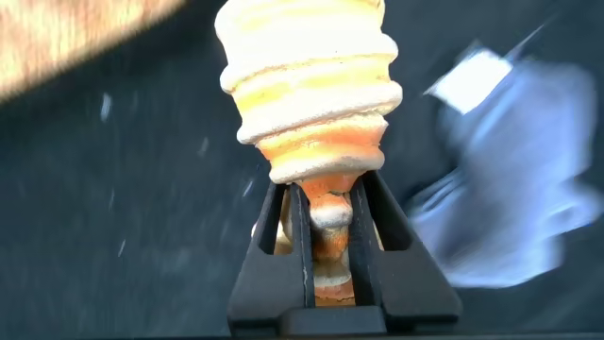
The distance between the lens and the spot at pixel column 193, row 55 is 176 mm.
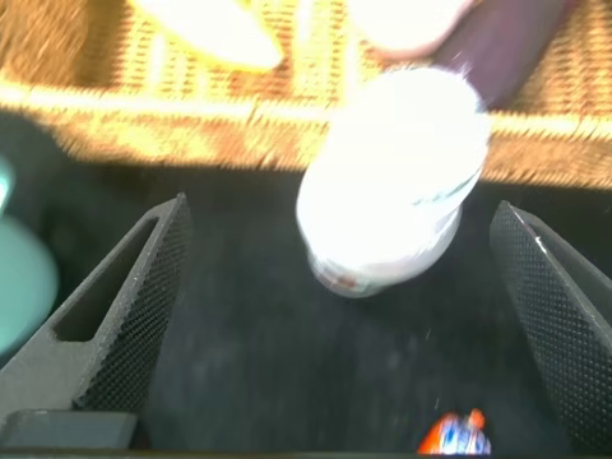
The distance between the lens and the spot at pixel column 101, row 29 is 248 mm.
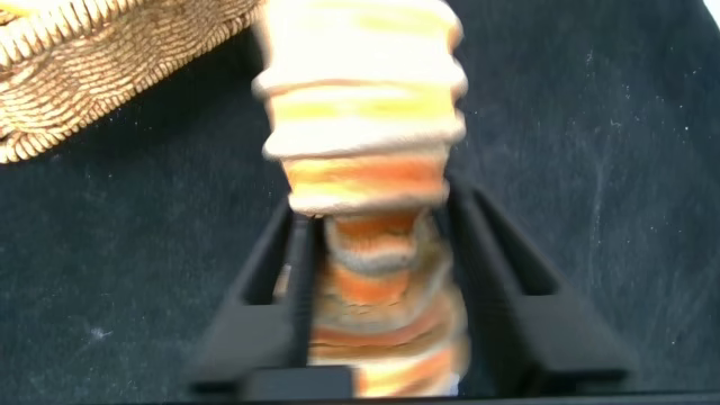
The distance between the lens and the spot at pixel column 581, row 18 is 288 mm.
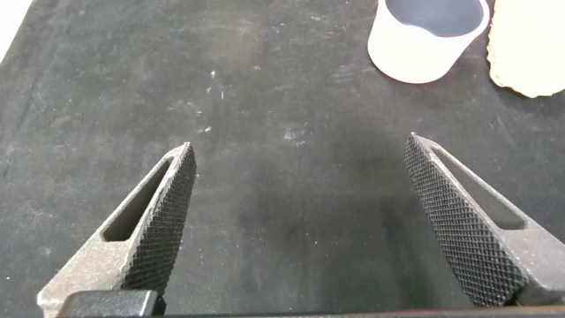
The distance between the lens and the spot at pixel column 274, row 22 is 300 mm.
